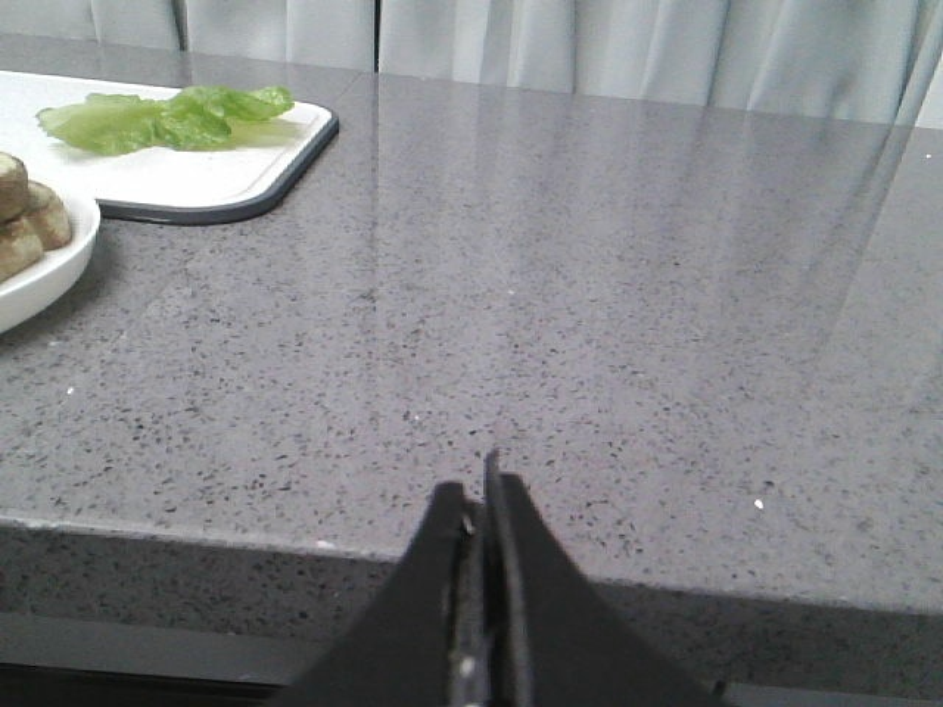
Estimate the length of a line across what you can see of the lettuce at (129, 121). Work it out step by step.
Actual span ≈ 14.0 cm
Edge pixels: (40, 126), (280, 113)
Span in the image = √((280 - 40)² + (126 - 113)²) = 240 px
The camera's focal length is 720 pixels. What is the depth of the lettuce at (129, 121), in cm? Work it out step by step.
Distance from the camera = focal length · actual span / span in the image = 720 · 14.0 / 240 = 42.0 cm
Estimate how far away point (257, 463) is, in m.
0.22
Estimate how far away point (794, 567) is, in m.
0.20
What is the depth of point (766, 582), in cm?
19.9
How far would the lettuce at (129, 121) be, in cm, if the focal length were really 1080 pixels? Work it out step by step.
Distance from the camera = focal length · actual span / span in the image = 1080 · 14.0 / 240 = 63.0 cm
